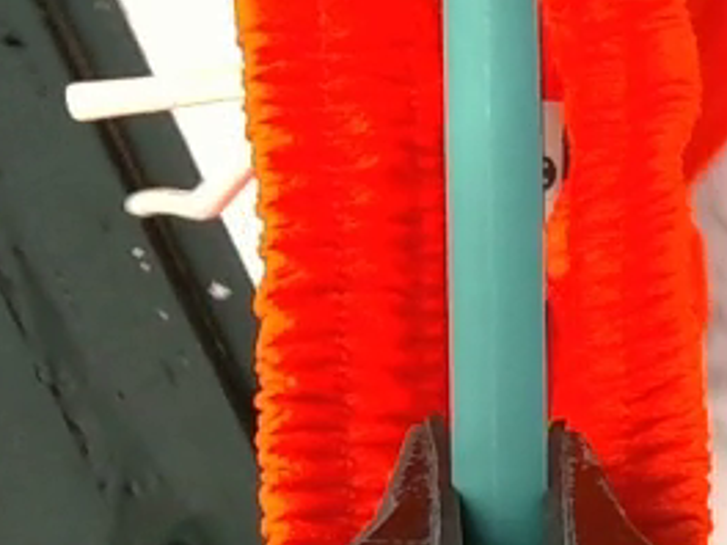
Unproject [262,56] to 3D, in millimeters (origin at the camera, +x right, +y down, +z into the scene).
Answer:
(-14, -30, 156)

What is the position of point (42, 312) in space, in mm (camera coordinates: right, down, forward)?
(-122, 16, 438)

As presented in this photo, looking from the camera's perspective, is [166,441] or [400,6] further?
[166,441]

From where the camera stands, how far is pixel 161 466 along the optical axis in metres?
0.434

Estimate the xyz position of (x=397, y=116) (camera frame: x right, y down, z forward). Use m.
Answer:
(0.005, -0.022, 0.153)

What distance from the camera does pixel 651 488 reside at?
0.461 feet

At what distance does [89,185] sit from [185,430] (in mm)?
102

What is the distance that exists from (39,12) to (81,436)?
165 mm

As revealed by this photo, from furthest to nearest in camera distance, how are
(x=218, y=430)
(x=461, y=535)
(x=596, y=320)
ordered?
1. (x=218, y=430)
2. (x=596, y=320)
3. (x=461, y=535)

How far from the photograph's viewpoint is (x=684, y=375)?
0.466ft

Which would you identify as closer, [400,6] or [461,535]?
[461,535]

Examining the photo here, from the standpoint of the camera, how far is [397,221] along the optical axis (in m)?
0.152

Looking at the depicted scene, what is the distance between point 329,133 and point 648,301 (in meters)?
0.050

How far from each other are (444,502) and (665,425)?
43 millimetres

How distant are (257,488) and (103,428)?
0.209ft

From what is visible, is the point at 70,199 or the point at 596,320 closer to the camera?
the point at 596,320

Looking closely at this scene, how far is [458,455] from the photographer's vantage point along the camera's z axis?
4.64 inches

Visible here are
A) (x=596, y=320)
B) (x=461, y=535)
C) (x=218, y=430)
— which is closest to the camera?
(x=461, y=535)

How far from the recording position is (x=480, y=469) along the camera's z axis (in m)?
0.116

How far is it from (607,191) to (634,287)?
1.4 centimetres

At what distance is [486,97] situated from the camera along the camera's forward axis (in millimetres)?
117

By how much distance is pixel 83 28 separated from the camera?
442mm

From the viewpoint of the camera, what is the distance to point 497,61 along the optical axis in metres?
0.117
